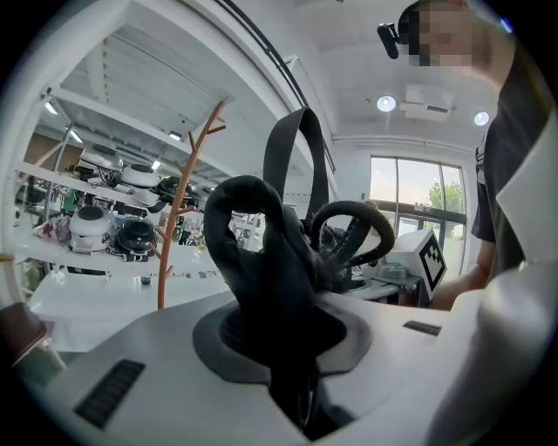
> Which is closer to where the photo was taken from, the surface at 369,165 or the surface at 180,131?
surface at 180,131
> From the camera's point of view, is the surface at 248,104 more than 2 meters away? (yes/no)
No
> Is distance camera to the surface at 352,158 smaller than 6 meters? (yes/no)
Yes
> Guess how far the surface at 193,179 is from the lens. [m] Leave out the unit.
1.37
